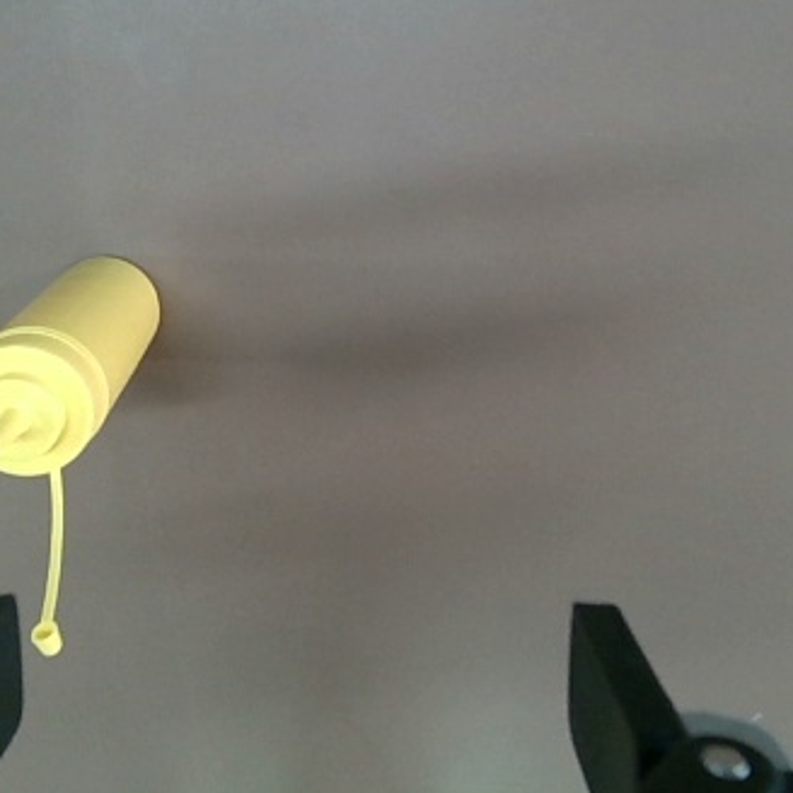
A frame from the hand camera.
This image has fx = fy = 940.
Q1. gap between jaw tips and the yellow squeeze bottle?
A1. 26.8 cm

